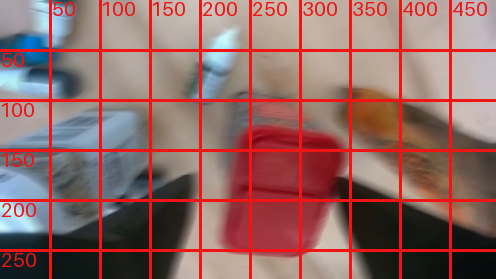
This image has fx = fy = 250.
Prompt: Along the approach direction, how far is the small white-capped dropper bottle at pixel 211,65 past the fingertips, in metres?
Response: 0.065 metres

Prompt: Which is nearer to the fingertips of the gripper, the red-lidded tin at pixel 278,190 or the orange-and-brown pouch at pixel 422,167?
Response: the red-lidded tin

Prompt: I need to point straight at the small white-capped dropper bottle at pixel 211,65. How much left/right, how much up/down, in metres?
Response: 0.032 metres left, 0.045 metres up

